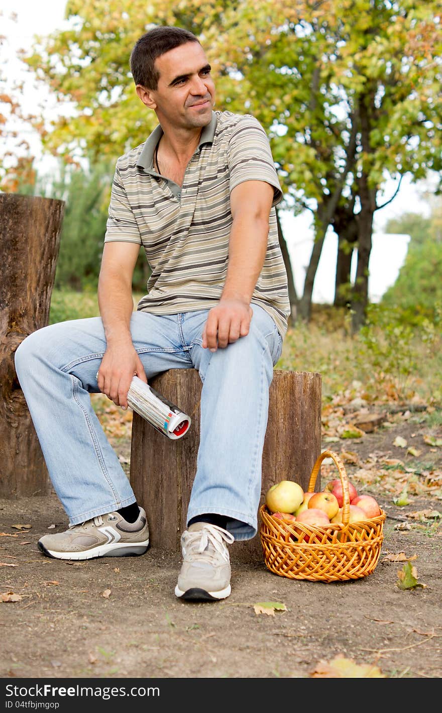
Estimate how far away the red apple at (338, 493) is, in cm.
270.3
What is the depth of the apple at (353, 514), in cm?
251.6
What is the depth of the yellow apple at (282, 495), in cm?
252.7
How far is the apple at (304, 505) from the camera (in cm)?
255.1
